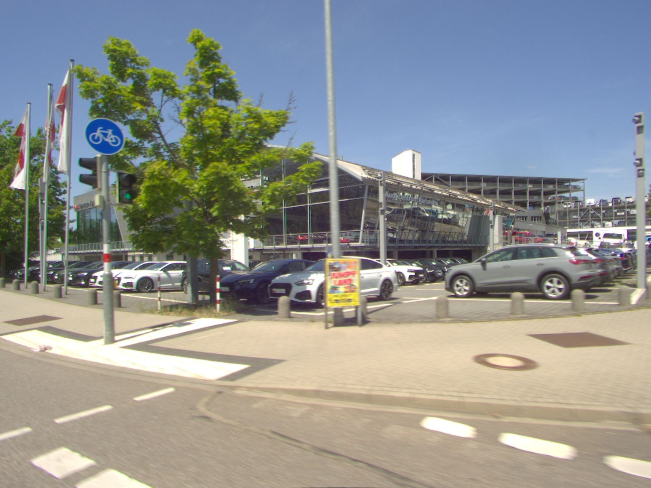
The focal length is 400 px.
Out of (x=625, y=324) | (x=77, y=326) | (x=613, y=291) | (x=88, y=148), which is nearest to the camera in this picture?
(x=88, y=148)

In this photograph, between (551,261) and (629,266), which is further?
(629,266)

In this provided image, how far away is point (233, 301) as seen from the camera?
1046 cm

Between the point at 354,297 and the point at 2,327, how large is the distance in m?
7.89

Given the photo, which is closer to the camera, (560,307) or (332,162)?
(332,162)

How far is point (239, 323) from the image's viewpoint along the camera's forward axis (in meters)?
8.04

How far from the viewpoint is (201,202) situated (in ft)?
34.6

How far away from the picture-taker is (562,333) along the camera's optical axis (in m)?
6.85

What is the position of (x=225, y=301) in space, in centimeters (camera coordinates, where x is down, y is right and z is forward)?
(145, -258, 1042)

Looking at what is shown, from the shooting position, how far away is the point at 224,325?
26.0ft

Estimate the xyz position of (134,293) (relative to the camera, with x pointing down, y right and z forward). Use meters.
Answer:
(1.99, -8.04, 17.03)

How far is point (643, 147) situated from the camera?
44.8 feet

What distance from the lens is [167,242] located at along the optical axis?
9630mm

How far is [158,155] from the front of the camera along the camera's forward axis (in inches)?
415

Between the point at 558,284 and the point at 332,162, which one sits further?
the point at 558,284

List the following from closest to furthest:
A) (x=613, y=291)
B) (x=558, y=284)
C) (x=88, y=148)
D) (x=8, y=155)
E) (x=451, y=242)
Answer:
(x=88, y=148) → (x=558, y=284) → (x=613, y=291) → (x=8, y=155) → (x=451, y=242)

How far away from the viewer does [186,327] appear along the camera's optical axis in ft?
25.9

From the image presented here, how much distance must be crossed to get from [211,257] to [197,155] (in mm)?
2451

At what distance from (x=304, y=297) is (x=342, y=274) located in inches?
127

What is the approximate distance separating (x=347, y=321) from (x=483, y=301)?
5.71 m

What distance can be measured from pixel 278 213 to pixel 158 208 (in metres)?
2.68

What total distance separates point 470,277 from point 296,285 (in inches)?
240

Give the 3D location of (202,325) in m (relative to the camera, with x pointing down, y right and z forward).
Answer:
(1.57, -2.44, 8.01)
